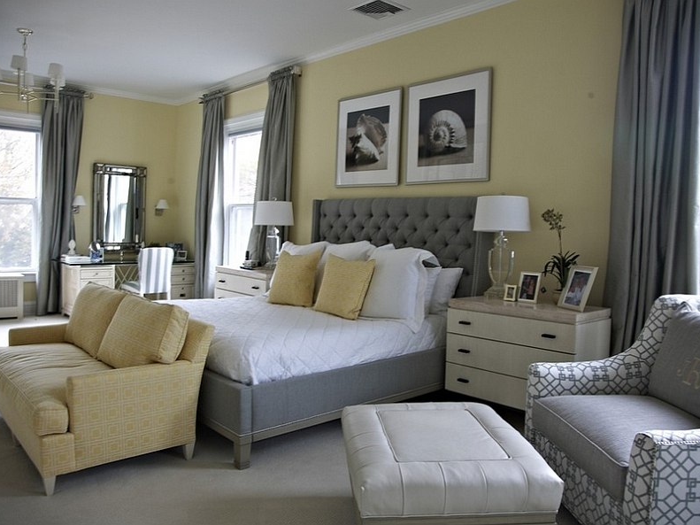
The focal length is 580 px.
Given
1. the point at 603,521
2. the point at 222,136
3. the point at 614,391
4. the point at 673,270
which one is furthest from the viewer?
the point at 222,136

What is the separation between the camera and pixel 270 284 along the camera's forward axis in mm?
4504

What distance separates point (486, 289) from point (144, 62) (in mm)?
4180

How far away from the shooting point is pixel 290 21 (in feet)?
14.5

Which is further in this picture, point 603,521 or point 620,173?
point 620,173

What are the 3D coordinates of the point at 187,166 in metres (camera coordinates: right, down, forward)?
(-2.11, -1.24, 7.41)

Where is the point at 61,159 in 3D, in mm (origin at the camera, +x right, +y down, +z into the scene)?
(-3357, -1194, 6627)

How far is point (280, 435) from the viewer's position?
308 cm

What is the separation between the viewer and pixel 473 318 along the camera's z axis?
3.41 meters

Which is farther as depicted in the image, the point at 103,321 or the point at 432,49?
the point at 432,49

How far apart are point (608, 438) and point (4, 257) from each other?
6.70 metres

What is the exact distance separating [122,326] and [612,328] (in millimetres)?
2644

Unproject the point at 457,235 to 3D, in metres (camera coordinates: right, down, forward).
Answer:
(0.74, -0.18, 3.96)

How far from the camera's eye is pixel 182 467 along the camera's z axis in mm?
2714

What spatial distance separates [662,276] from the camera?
10.0ft

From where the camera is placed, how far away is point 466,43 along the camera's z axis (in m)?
4.10

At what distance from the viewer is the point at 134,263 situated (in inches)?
268

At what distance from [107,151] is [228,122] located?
176 cm

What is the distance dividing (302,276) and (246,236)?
2682 mm

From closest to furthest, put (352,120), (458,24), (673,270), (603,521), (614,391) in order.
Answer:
1. (603,521)
2. (614,391)
3. (673,270)
4. (458,24)
5. (352,120)

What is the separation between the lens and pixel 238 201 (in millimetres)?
6574

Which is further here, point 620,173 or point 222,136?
point 222,136

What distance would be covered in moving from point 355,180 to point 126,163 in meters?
3.76
